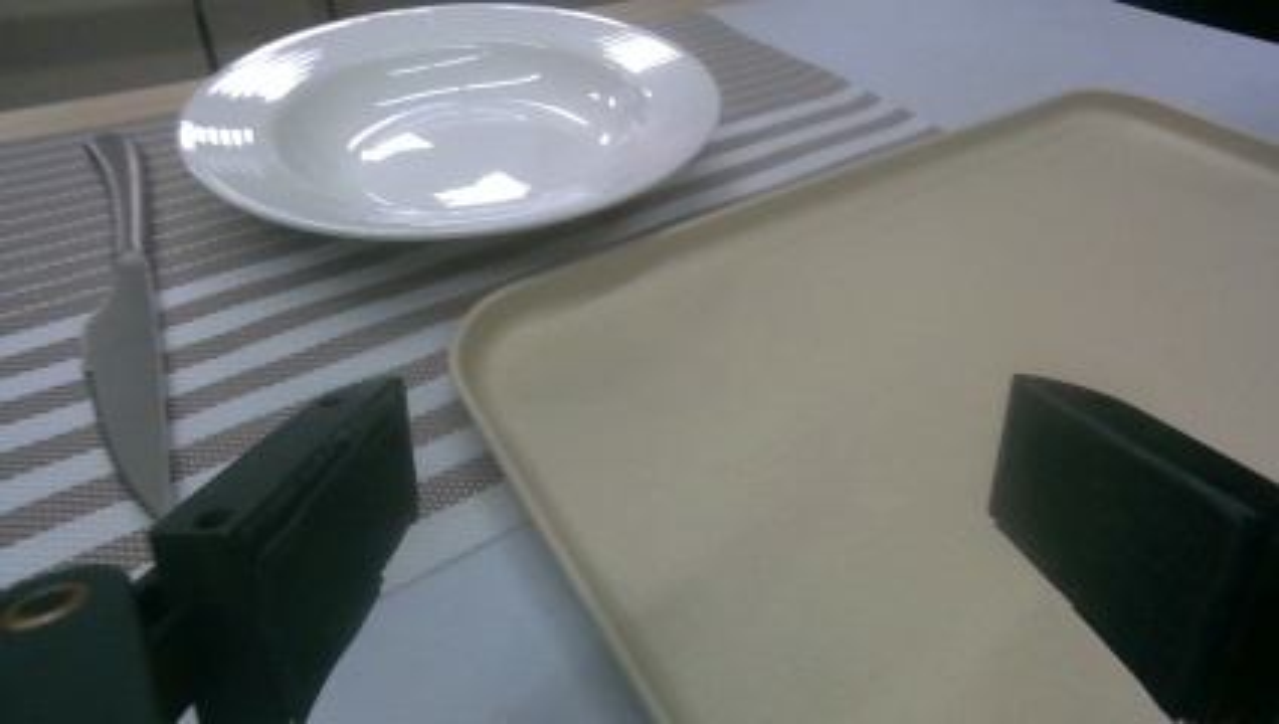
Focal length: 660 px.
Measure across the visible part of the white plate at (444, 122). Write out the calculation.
Physical span: about 20.2 cm
Edges: (179, 142), (717, 101)
Apparent span = sqrt((717 - 179)^2 + (142 - 101)^2) = 540 px
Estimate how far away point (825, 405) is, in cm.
19.8
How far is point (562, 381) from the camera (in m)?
0.20
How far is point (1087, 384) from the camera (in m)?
0.21
